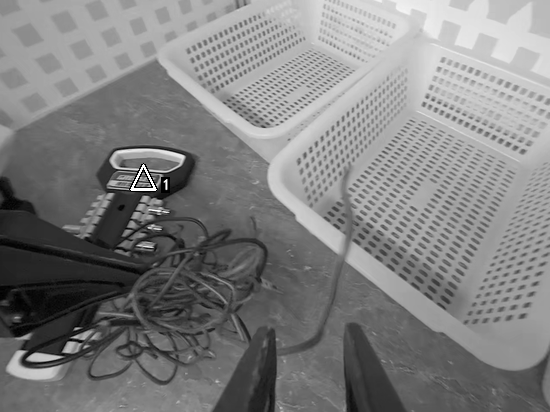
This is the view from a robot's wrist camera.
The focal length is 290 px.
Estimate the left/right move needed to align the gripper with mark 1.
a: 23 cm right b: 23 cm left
b

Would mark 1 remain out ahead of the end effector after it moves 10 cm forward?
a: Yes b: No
a

